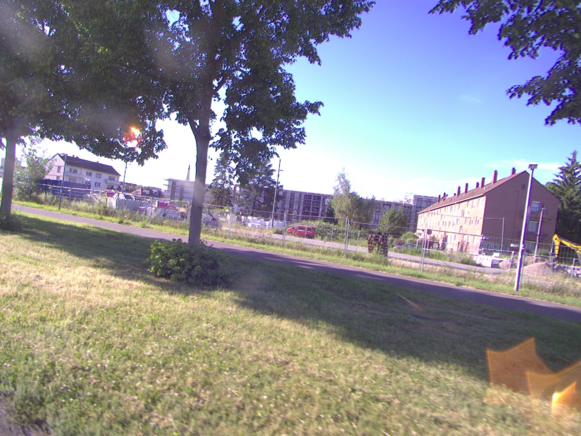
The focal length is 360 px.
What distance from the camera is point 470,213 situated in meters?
60.2

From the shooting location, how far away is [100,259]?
8.51 metres

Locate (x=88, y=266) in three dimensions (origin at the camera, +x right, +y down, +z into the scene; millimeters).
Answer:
(-4359, 998, 7437)

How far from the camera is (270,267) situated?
11.3 metres

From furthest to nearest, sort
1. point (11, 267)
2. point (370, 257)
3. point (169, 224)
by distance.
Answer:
point (169, 224), point (370, 257), point (11, 267)

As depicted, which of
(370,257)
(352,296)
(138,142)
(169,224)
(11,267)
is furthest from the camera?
(169,224)

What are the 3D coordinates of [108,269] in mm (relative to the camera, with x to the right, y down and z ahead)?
(-3852, 1047, 7354)

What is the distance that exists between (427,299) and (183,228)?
1699cm

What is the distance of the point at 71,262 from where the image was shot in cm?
751

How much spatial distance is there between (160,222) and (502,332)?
21354 mm

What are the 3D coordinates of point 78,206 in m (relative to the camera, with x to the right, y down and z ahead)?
(-17.54, -0.91, 28.67)

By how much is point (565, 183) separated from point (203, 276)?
238ft

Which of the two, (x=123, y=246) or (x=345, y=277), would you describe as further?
(x=123, y=246)

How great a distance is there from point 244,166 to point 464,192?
75.1 metres

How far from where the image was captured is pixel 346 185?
65382mm

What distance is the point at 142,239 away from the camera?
14.5 m

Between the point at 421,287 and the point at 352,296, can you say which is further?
the point at 421,287

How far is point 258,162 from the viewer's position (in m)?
9.77

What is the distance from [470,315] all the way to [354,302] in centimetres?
274

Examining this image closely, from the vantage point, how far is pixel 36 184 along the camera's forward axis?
1357 inches

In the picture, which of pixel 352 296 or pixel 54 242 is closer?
pixel 352 296

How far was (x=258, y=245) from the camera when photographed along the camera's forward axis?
726 inches

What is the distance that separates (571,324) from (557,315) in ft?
6.16
